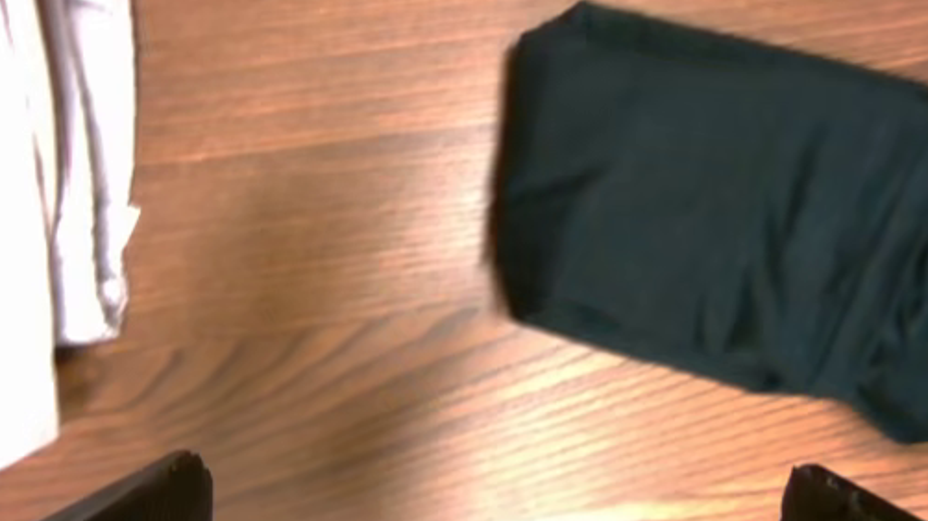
What about the black garment at pixel (790,222), within 54 cm of the jaw tips?
A) No
B) Yes
Answer:
B
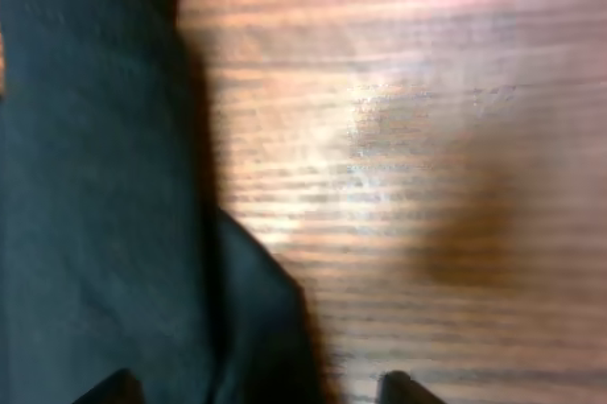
What about the black garment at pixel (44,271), within 12 cm of the jaw tips?
A) No
B) Yes
Answer:
B
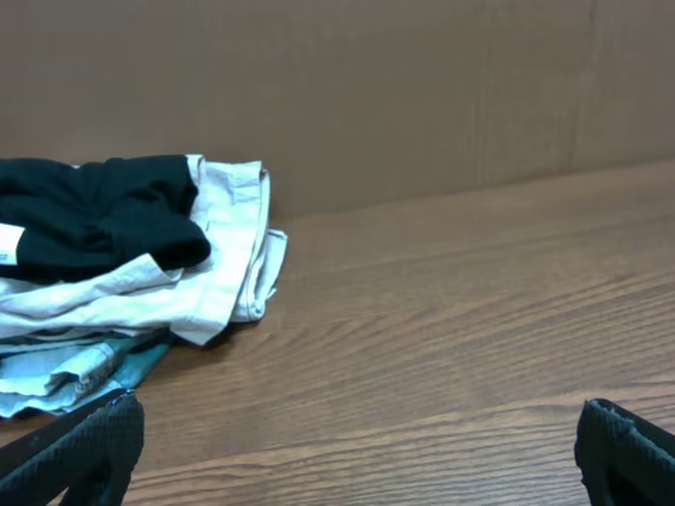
What about the black garment at pixel (100,212), within 20 cm of the jaw tips?
A) No
B) Yes
Answer:
A
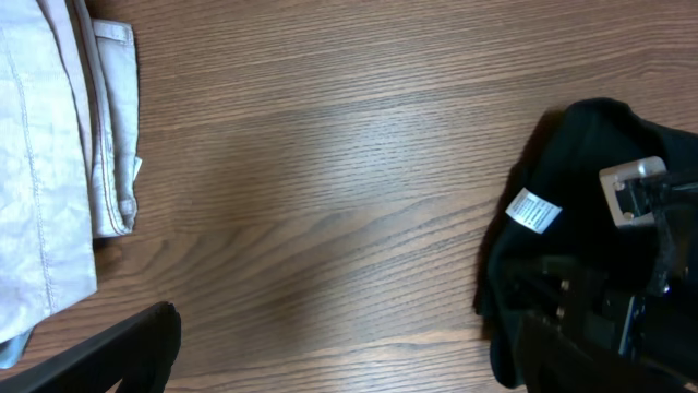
What about the black garment at pixel (602,138), within 20 cm of the jaw tips?
A) Yes
B) No
Answer:
B
